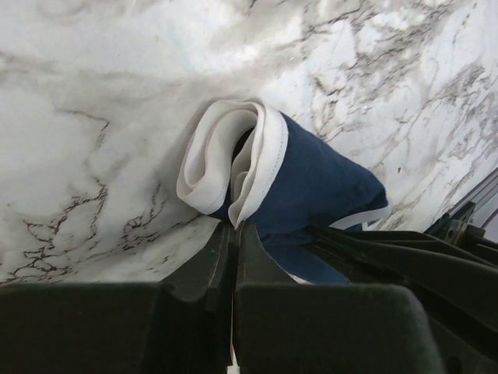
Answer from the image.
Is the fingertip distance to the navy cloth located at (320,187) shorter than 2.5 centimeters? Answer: Nope
